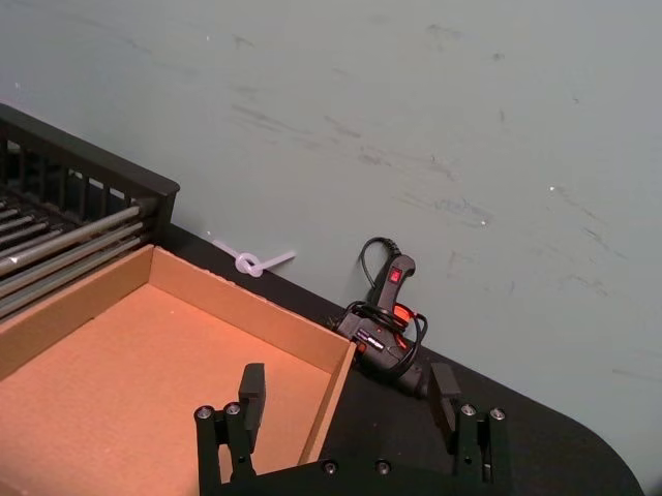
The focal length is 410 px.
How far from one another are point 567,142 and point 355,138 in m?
0.18

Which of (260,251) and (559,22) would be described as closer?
(559,22)

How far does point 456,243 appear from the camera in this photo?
389mm

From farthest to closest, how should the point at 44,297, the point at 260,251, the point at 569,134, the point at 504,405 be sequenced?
1. the point at 260,251
2. the point at 504,405
3. the point at 569,134
4. the point at 44,297

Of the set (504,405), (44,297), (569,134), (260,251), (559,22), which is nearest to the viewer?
(44,297)

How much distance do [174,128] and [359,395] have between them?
334mm

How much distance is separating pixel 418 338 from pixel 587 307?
6.43 inches

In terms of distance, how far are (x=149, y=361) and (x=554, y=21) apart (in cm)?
39.7

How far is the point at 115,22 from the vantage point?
0.42m

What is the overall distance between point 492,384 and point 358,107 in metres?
0.31

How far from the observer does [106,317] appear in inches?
12.56

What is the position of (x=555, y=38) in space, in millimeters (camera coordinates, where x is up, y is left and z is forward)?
(166, -171, 309)

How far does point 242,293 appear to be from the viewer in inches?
13.77

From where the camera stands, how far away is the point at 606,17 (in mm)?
296

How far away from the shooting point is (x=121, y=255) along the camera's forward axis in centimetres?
33.6

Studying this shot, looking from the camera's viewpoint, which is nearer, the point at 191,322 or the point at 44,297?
the point at 44,297

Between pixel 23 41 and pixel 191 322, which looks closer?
pixel 191 322

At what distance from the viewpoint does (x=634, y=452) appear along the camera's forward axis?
1.352 ft

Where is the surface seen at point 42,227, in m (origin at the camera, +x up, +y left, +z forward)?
(0.024, 0.266, 0.370)

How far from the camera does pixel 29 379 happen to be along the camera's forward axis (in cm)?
25.5

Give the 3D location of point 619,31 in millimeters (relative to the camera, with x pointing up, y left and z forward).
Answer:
(164, -210, 297)

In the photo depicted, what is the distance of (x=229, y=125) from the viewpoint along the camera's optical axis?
0.42 metres

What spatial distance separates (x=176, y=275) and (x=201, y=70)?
207 mm
